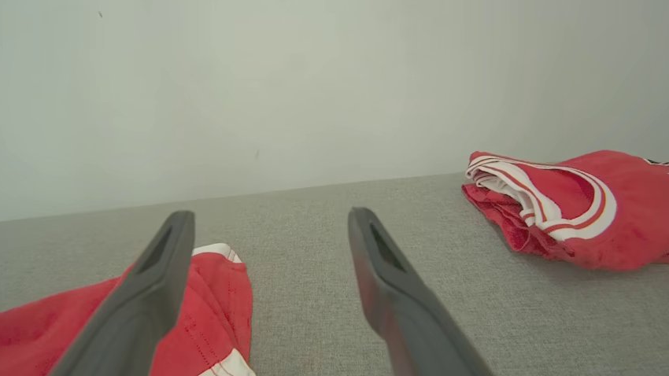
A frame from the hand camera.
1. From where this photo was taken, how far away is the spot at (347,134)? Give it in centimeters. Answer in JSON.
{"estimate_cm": 59.4}
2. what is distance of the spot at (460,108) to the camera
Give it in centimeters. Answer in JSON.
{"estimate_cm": 57.9}
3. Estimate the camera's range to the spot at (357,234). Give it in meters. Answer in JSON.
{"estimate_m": 0.102}
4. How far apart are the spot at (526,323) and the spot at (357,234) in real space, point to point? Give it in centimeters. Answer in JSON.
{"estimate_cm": 19.2}
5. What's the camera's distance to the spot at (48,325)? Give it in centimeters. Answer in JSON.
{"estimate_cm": 22.0}
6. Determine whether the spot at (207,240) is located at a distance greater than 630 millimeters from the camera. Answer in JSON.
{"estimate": false}
